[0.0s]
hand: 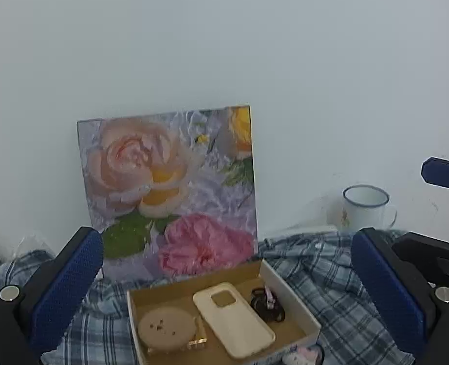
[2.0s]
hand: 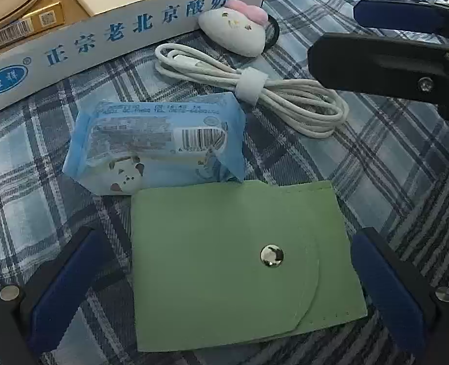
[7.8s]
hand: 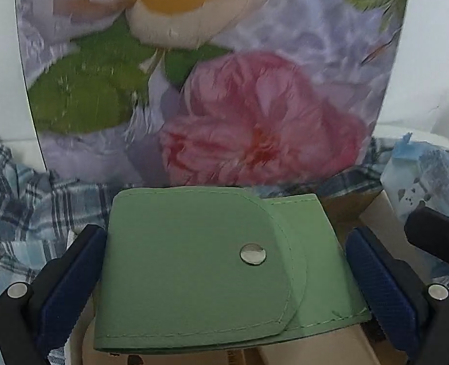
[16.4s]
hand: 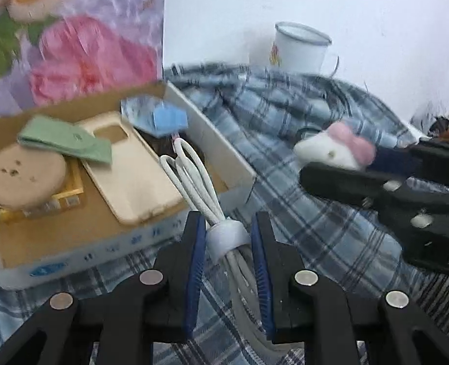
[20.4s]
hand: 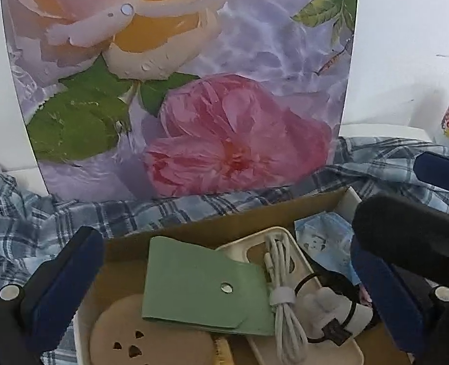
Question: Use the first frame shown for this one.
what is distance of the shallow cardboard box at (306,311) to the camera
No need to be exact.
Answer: Approximately 39 cm.

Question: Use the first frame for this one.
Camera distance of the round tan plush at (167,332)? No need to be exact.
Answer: It's about 38 cm away.

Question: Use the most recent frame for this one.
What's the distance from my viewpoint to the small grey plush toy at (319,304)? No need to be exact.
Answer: 19 cm, roughly.

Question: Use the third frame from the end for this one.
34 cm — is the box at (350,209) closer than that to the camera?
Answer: Yes.

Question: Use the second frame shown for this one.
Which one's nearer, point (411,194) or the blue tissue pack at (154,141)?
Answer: The blue tissue pack at (154,141) is closest.

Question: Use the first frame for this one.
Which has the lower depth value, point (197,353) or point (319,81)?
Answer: Point (197,353) is closer.

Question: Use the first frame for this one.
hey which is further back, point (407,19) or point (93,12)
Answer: The farther one is point (407,19).

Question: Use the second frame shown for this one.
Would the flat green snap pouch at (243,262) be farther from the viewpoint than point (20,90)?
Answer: No.

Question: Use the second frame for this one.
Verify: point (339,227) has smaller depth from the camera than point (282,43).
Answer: Yes.

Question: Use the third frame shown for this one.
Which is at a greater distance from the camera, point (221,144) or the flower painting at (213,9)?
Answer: Point (221,144) sits farther back.

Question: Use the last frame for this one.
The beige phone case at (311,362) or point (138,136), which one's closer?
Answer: It's the beige phone case at (311,362).

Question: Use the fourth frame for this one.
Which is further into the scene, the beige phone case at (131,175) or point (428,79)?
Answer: Point (428,79) is deeper.

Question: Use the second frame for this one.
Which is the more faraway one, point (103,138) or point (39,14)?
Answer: Point (39,14) is further.

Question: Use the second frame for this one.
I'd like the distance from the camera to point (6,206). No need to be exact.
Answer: I'd estimate 12 cm.

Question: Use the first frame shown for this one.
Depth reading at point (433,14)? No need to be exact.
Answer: 62 cm or so.

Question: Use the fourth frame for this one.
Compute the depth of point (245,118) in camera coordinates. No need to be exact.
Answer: I'd say 38 cm.

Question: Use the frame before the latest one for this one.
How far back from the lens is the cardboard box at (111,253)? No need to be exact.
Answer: Maybe 22 cm.

